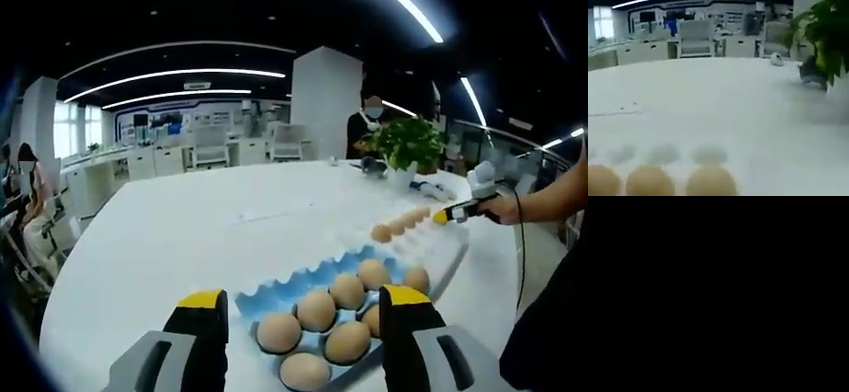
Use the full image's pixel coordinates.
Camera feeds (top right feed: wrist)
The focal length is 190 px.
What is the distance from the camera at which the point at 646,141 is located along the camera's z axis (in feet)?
0.85

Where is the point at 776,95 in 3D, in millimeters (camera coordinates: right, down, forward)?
(141, -11, 445)

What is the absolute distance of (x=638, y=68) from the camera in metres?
0.80

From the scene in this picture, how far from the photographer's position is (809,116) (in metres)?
0.34

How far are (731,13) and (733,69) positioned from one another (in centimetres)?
608.9

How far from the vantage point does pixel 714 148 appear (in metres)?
0.24

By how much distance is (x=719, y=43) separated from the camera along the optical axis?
2510mm

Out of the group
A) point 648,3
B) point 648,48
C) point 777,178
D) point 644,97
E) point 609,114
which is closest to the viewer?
point 777,178

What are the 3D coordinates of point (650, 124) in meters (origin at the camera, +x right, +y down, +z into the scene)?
(-0.118, 0.043, 0.309)

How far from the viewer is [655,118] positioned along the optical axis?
328 millimetres

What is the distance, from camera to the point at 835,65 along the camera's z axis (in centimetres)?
31.7

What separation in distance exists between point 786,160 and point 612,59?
3.85 meters

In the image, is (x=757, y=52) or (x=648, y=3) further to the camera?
(x=648, y=3)

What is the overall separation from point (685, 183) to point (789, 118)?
0.24 m

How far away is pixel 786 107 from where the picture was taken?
374 millimetres

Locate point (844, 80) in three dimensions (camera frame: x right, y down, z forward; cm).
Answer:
(27.9, -5.2, 34.8)

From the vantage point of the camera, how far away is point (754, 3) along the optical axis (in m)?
5.93

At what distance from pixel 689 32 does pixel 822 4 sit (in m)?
2.14

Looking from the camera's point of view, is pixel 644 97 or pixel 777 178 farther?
pixel 644 97

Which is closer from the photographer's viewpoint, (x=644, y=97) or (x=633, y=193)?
(x=633, y=193)

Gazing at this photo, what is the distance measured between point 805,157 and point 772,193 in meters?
0.08

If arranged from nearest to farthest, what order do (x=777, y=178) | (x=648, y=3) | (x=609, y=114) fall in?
(x=777, y=178) < (x=609, y=114) < (x=648, y=3)

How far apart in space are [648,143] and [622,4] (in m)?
7.04
